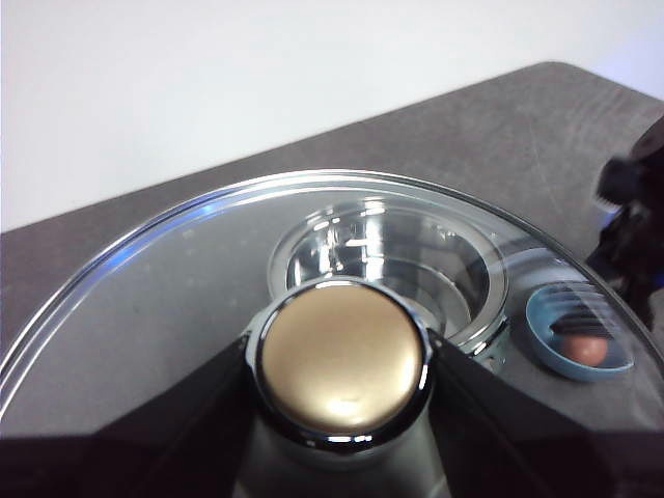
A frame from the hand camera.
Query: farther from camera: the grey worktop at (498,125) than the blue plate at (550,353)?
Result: Yes
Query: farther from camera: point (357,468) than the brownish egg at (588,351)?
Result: No
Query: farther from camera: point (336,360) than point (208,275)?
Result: No
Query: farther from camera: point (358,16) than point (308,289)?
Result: Yes
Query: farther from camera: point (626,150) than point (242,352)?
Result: Yes
